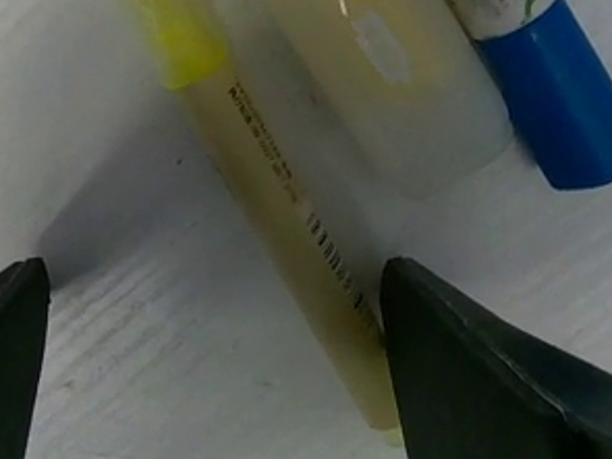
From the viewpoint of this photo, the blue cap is 13 cm away.
